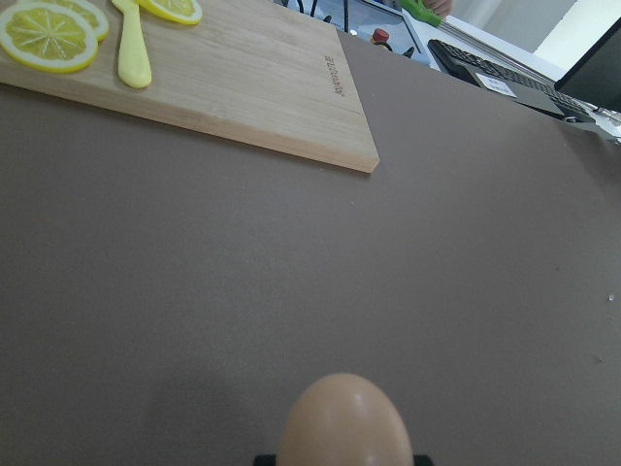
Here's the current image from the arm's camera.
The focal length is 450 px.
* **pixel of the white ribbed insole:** not in view
* **line length the cutting board at <244, 79> to the spot at <214, 17>:** 4 in
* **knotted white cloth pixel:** not in this picture
* **the spot at <385, 114> z distance from camera:** 19 in
